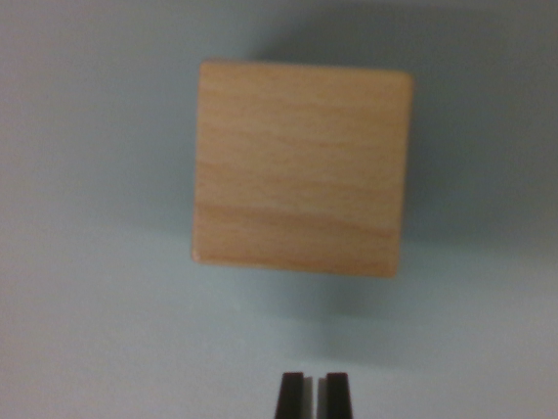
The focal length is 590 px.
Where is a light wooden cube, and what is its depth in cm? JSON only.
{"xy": [300, 154], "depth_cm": 12.5}
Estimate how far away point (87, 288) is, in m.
0.173
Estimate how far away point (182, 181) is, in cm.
16.8
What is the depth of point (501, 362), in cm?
17.1
